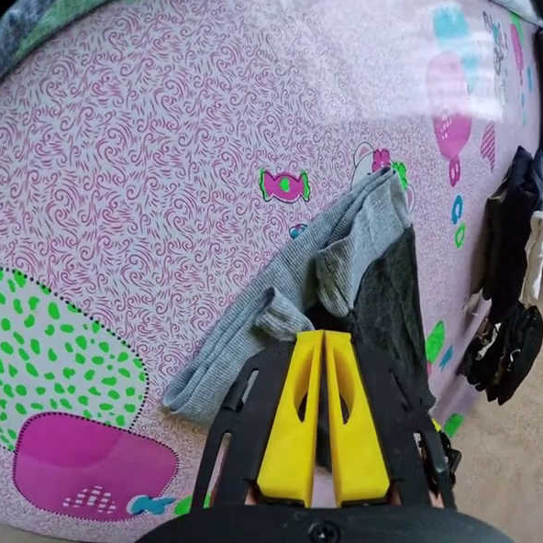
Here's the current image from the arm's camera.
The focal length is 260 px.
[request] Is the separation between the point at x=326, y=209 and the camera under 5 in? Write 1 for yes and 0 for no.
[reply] 0
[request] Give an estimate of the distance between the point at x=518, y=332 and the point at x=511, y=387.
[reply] about 9.5 in
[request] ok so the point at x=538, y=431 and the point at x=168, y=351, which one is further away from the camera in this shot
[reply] the point at x=538, y=431
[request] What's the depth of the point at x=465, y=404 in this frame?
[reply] about 38.2 in
